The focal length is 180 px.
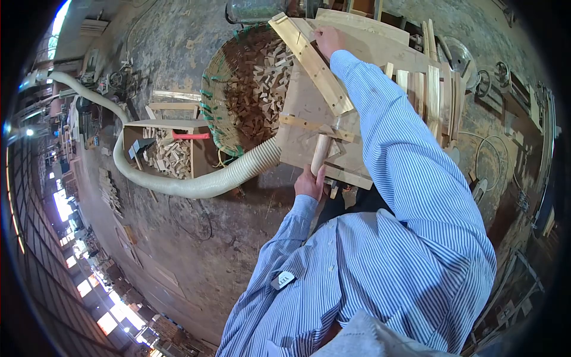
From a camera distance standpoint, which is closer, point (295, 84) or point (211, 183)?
point (295, 84)

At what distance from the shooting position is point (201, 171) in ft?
4.061

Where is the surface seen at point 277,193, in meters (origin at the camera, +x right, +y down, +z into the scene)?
(-0.078, 0.117, 1.618)

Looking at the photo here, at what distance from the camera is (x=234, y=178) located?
34.57 inches

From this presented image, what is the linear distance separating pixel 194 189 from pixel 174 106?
130.8 cm

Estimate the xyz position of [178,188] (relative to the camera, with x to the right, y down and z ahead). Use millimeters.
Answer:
(-735, 61, 1094)

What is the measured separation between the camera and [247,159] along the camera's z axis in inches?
35.52

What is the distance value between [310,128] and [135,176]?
172.8 cm

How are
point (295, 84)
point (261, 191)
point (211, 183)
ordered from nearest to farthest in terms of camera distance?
point (295, 84) → point (211, 183) → point (261, 191)

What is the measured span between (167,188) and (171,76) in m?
1.437

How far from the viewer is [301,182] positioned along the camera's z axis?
571 mm

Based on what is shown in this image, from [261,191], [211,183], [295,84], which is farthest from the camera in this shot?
[261,191]

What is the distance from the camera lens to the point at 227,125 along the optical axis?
109.2cm

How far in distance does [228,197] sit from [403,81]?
1.692 meters

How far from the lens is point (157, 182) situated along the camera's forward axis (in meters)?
1.198

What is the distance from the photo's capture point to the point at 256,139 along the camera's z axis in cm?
118.1

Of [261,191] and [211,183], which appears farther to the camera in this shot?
[261,191]

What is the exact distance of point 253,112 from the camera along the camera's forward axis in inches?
45.80

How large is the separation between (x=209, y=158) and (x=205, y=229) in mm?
1133

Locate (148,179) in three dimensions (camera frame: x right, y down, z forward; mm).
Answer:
(-1183, 0, 1242)

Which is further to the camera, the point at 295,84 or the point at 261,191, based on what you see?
the point at 261,191

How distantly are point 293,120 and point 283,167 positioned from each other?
993 mm

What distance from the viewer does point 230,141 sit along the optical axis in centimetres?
98.4
